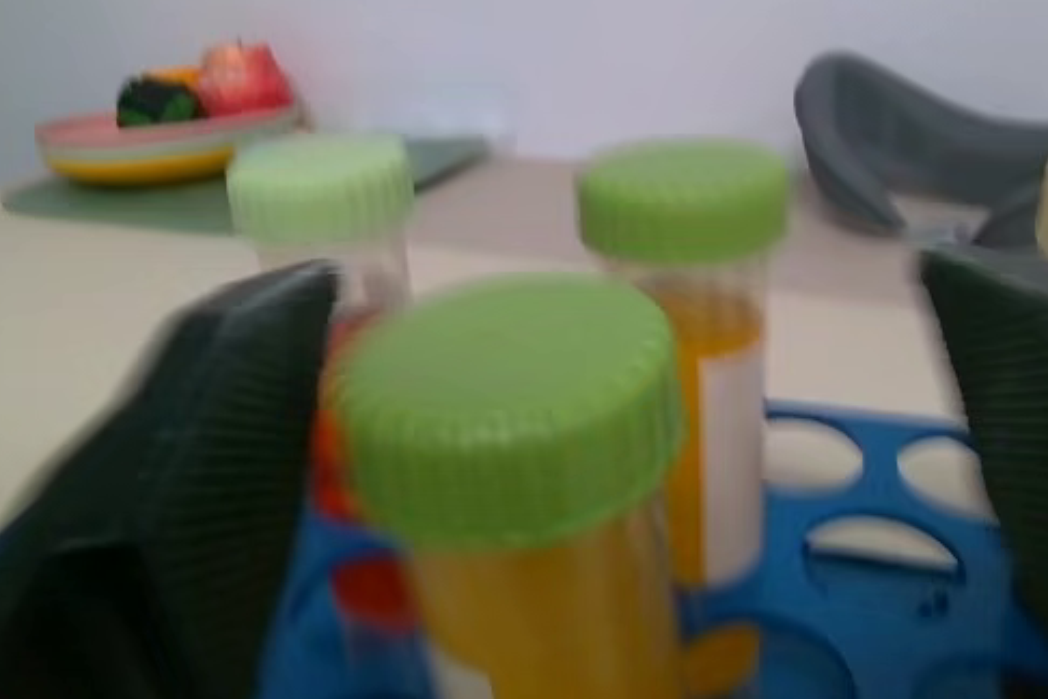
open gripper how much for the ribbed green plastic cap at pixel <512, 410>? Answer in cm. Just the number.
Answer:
3.4
